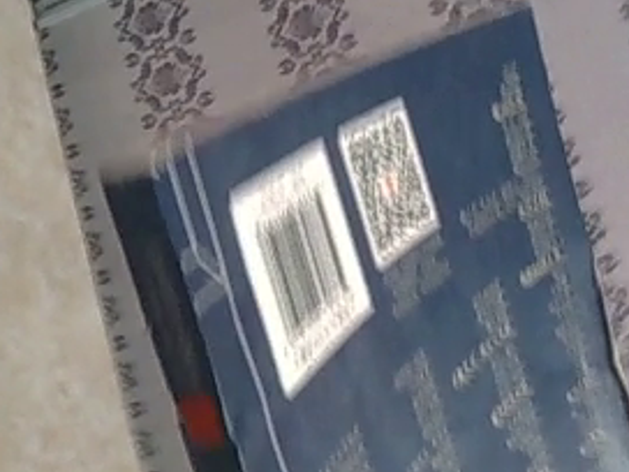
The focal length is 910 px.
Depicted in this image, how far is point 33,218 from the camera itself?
0.647 m

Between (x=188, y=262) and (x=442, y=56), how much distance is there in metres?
0.080

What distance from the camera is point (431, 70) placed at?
16.9 centimetres

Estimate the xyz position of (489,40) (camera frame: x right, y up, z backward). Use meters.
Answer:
(0.035, 0.039, -0.185)

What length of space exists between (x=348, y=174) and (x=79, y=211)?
700mm

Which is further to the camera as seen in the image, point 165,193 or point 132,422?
point 132,422

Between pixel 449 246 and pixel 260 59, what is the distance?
2.138 feet

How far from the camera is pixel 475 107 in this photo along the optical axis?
7.02 inches

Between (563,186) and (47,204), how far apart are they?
1.772ft

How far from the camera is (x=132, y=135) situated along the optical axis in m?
0.819

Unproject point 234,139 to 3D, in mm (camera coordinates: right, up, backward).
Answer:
(-11, 13, -123)

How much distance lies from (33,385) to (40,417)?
0.070ft

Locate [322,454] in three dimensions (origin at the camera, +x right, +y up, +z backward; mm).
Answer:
(1, -32, -131)

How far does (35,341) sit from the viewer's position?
59.8 centimetres

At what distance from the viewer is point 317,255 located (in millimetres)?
136

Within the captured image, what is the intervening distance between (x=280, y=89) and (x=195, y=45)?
0.094 m

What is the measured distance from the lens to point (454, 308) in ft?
0.545

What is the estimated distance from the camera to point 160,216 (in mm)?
110

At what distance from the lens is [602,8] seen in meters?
0.716
